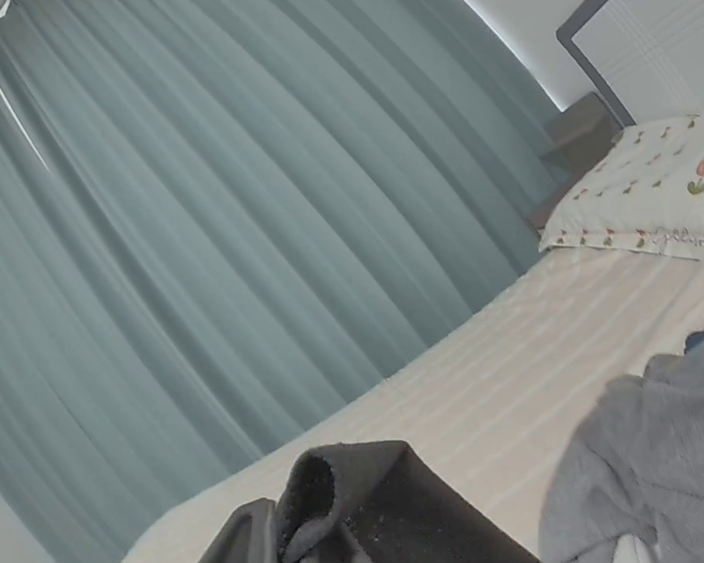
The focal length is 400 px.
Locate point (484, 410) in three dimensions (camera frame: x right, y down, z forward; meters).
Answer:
(0.227, 0.211, 0.655)

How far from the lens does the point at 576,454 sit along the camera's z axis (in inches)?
12.53

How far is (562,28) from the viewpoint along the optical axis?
0.987 m

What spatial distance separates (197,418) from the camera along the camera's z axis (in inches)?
58.87

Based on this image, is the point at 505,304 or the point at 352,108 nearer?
the point at 505,304

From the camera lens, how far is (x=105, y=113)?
1.384 m

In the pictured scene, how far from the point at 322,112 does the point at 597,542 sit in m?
1.399

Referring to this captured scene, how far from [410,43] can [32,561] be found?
10.378 feet

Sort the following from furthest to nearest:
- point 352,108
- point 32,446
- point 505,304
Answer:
point 32,446, point 352,108, point 505,304

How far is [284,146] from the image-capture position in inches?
54.66

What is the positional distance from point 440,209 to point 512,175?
0.292m

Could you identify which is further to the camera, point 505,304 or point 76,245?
point 76,245

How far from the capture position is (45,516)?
62.80 inches

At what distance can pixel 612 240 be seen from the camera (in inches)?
30.71

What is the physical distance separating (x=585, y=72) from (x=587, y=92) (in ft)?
0.399

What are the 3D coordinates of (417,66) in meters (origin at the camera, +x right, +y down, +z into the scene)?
(0.254, -0.762, 1.360)

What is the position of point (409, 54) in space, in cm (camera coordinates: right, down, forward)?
(23.0, -80.8, 135.6)

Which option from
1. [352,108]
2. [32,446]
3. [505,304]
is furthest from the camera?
[32,446]

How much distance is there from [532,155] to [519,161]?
5.7 centimetres

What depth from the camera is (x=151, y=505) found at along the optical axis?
155.9 cm

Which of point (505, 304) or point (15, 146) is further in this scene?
point (15, 146)

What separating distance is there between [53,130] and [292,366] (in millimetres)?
1463

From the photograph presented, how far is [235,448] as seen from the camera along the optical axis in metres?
1.498
